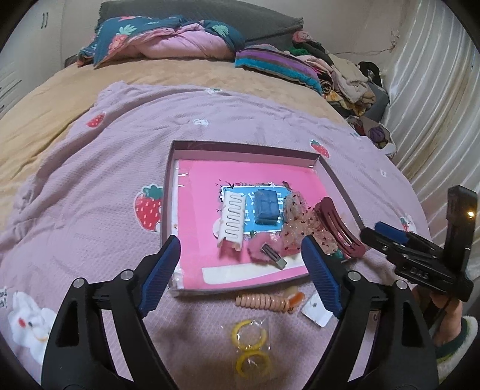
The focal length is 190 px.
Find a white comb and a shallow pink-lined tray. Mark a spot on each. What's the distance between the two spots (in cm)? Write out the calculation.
White comb: pixel (232, 220), depth: about 21.0 cm
Shallow pink-lined tray: pixel (209, 267), depth: about 20.2 cm
Difference in the image plane: about 6.3 cm
Depth difference = 21.0 - 20.2 = 0.8 cm
Total distance = sqrt(difference in the image plane^2 + depth difference^2) = sqrt(6.3^2 + 0.8^2) = 6.4 cm
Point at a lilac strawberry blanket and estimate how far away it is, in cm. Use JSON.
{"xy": [82, 175], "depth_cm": 21.9}
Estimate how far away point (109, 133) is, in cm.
29.2
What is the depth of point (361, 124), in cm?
133.9
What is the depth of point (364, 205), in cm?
35.2
